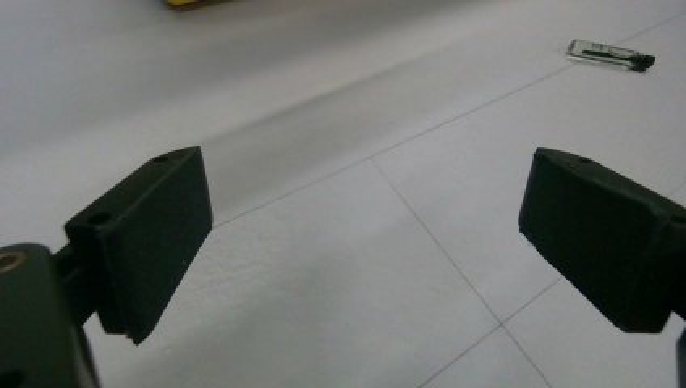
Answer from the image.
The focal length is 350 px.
Under 20 inches from the camera, the vial located at (609,54)? Reply YES or NO. YES
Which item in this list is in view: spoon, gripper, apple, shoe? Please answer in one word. Gripper
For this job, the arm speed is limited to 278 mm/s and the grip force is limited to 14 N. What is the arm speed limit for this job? The arm speed limit is 278 mm/s.
Looking at this photo, what's the depth of the surface at (505,175)? Answer in inches. Reply in plain English. The depth of the surface at (505,175) is 6.9 inches.
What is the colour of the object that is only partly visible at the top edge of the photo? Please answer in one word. Yellow
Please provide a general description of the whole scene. Two dark jaws extend into view from the left and right sides above a pale surface marked with thin straight lines. A small, clear, slender object with a black end lies towards the upper right. Part of a yellow object is visible at the top edge.
Can you measure the vial located at (609,54) to the surface at (408,120)? Answer in inches. Reply in plain English. Measured in 3D, the distance from the vial located at (609,54) to the surface at (408,120) is 6.2 inches.
